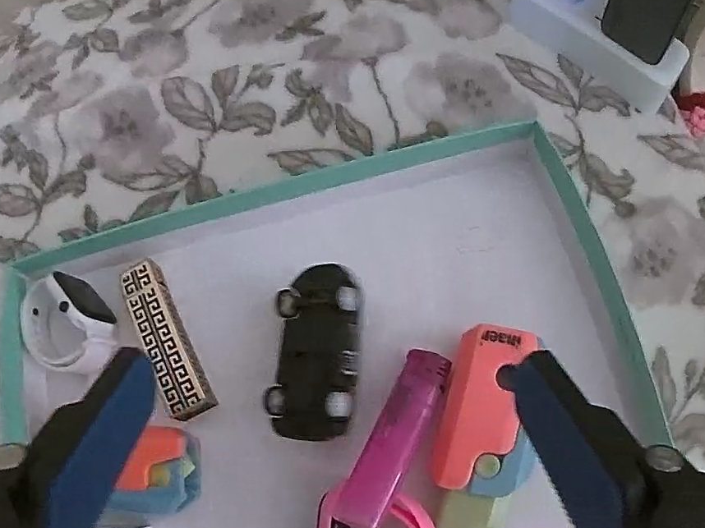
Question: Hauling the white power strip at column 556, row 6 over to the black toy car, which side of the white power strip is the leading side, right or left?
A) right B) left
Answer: B

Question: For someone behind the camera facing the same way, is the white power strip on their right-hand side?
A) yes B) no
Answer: A

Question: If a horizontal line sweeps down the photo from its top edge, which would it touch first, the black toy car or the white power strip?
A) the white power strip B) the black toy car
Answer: A

